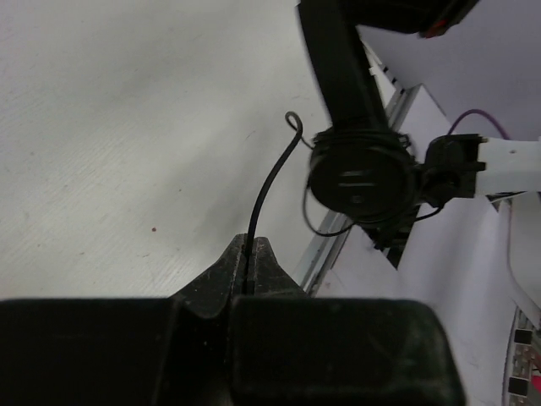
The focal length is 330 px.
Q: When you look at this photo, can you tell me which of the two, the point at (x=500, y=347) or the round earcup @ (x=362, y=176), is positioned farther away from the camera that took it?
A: The point at (x=500, y=347)
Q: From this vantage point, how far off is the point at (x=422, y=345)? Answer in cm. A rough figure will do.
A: 3 centimeters
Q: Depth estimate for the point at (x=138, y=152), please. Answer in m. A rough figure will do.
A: 0.35 meters
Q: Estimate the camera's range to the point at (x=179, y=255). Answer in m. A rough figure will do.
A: 0.35 meters
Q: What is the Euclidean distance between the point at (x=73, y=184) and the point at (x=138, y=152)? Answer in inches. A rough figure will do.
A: 3 inches
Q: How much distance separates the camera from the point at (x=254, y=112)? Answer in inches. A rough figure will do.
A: 18 inches
